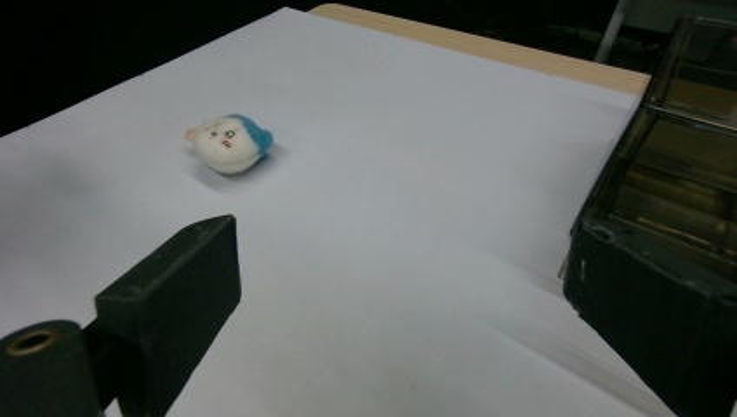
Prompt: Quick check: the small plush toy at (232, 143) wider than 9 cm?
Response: no

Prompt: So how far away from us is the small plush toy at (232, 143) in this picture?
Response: 29.5 cm

